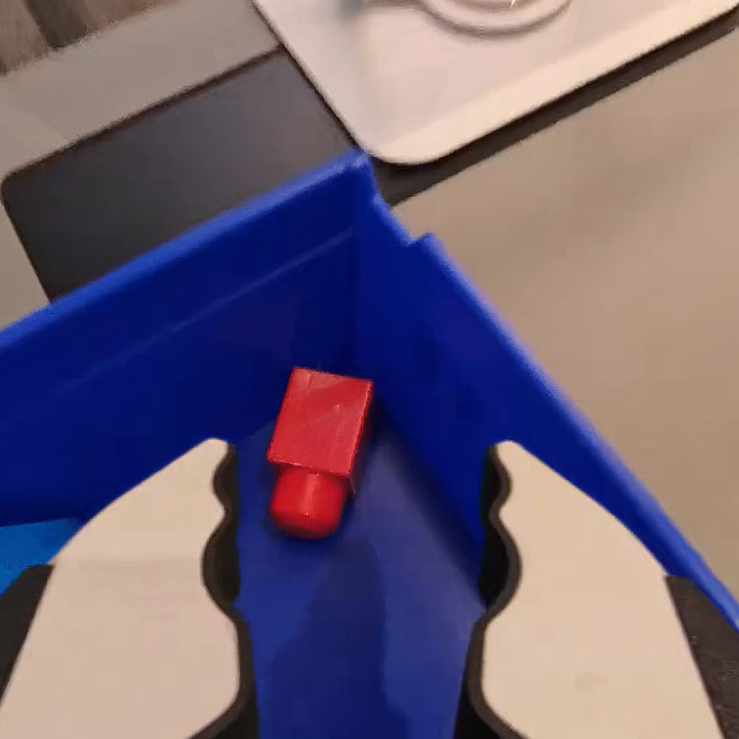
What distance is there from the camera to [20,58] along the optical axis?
1471mm

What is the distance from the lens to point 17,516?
0.222 metres

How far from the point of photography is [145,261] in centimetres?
18.3

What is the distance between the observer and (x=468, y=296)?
174 mm

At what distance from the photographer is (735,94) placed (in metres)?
0.340

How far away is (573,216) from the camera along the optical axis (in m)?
0.312

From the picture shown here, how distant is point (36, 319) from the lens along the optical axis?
17.6cm
